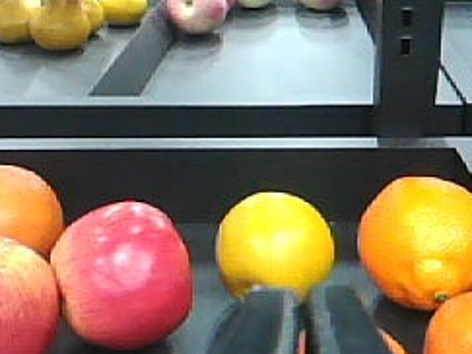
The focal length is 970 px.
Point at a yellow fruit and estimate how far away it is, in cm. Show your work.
Location: (274, 240)
Edge pixels: (216, 244), (333, 244)
Size in pixels = 333 - 216 = 117 px
Actual size ≈ 8.1 cm
Depth = focal length * actual size / size in pixels = 970 * 8.1 / 117 = 67.2 cm
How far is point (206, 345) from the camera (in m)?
0.653
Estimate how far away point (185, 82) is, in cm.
118.0
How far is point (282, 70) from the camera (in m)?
1.238
